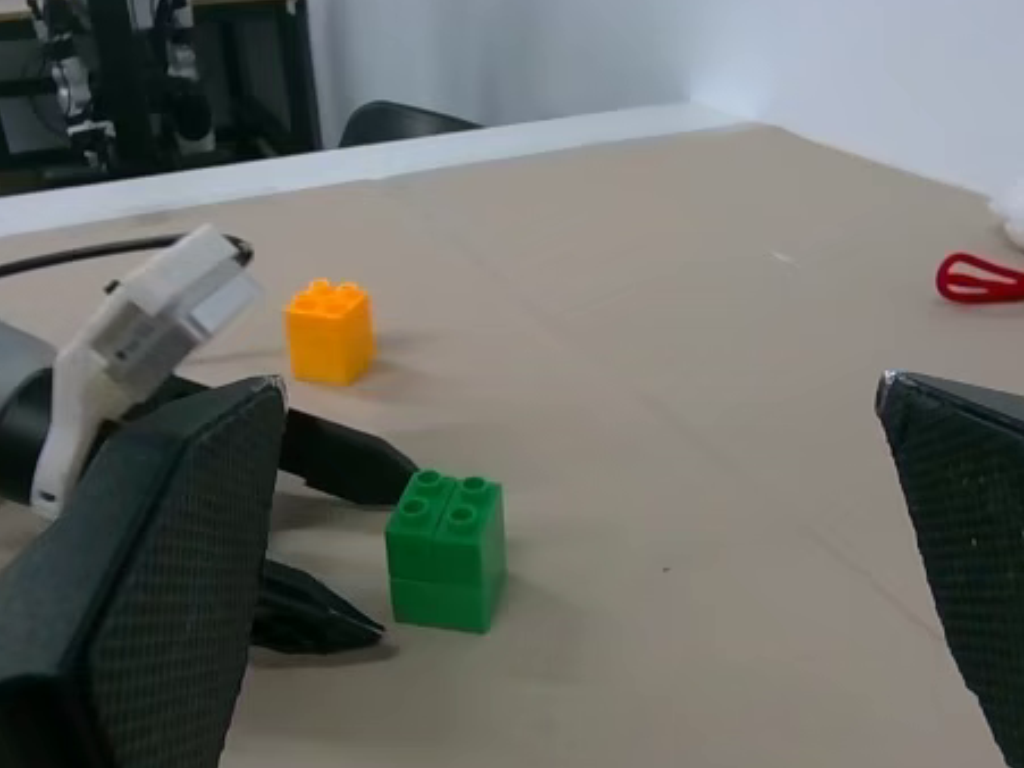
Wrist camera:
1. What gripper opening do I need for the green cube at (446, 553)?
1.5in
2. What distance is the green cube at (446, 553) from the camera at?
10.7in
